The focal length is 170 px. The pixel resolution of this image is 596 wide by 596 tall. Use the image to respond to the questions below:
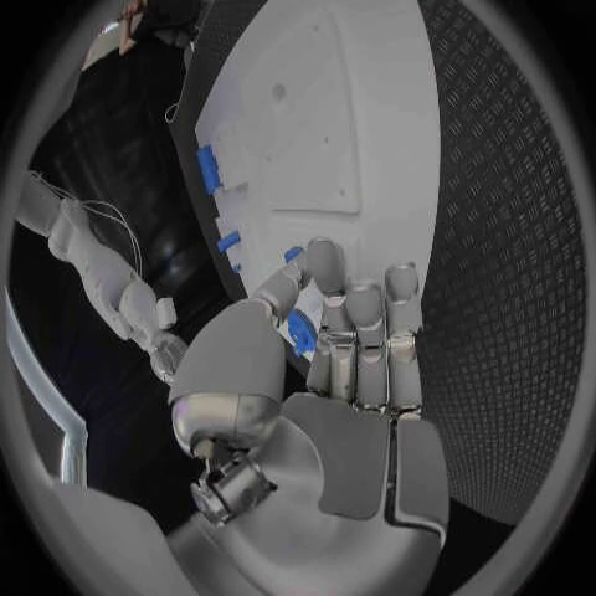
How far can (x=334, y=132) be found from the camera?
0.086 metres

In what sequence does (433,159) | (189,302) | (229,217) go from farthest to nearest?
(189,302) → (229,217) → (433,159)

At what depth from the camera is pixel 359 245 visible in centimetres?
12.1

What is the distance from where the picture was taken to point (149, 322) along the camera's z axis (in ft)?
0.814

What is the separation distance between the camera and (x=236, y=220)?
0.862ft

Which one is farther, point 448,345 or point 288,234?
point 288,234

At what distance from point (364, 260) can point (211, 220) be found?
1.461ft

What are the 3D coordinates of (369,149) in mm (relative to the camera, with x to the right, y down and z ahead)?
(42, -72, 83)

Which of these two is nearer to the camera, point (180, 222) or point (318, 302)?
point (318, 302)

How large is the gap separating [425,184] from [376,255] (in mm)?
52

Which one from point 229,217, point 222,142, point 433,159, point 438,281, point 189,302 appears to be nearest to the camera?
point 433,159

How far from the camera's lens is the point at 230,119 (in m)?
0.154

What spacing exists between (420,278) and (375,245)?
0.119 ft

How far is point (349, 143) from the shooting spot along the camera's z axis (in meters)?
0.084

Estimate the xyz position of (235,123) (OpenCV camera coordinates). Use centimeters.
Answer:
(-7.6, -16.3, 15.0)

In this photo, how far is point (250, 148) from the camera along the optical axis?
154 millimetres

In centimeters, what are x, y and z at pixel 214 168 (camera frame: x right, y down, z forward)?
(-13.0, -15.6, 20.8)

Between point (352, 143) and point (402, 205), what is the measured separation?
4.3cm

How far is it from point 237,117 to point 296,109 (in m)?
0.099

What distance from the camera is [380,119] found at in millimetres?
69

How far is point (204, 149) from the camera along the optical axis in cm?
19.0

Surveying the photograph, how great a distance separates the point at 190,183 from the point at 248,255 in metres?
0.411

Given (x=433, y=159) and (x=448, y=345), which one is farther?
(x=448, y=345)
